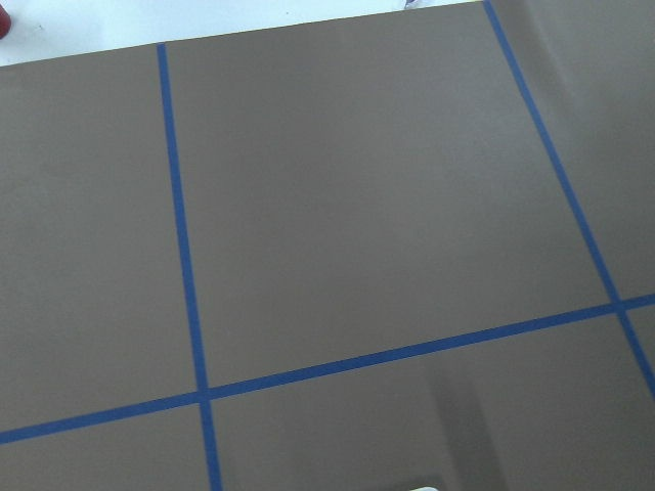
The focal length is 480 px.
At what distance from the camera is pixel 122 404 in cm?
41.7

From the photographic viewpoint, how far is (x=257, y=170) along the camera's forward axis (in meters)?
0.500

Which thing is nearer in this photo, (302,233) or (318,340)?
(318,340)

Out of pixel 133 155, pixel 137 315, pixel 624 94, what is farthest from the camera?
pixel 624 94

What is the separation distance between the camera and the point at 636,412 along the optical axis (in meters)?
0.425

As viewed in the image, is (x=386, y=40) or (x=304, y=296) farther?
(x=386, y=40)

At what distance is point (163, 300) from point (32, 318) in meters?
0.120

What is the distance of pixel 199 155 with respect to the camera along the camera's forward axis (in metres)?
0.504

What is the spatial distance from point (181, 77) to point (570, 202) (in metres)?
0.445

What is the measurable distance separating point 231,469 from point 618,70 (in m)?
0.601

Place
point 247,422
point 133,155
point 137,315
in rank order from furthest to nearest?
point 133,155 > point 137,315 > point 247,422

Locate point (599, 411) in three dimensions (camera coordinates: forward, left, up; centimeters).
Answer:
(42.4, -24.2, -14.6)

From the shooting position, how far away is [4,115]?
0.516 metres

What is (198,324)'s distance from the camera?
1.452ft

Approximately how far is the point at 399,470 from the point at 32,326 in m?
0.355

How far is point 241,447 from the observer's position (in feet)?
1.337

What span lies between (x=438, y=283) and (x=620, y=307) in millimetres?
177

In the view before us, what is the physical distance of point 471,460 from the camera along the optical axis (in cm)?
40.8

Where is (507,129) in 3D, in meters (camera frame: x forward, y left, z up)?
(0.526, -0.198, 0.131)

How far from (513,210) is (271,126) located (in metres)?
0.271

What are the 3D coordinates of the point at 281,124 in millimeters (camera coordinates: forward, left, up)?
(520, 50, 136)

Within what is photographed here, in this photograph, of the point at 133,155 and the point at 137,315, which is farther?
the point at 133,155

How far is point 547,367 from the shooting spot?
17.20 inches
